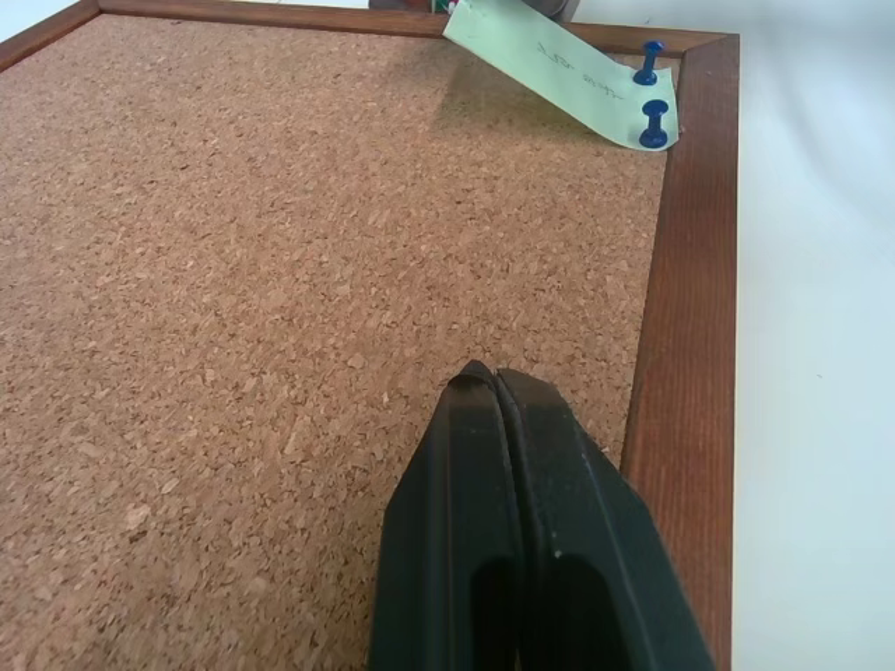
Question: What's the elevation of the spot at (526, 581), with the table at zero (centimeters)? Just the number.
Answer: 3.8

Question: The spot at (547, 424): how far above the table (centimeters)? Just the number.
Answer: 3.2

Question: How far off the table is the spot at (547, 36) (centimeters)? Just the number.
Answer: 2.5

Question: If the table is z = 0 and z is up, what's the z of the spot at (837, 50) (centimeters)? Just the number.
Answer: 0.0

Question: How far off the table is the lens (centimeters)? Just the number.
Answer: 10.1

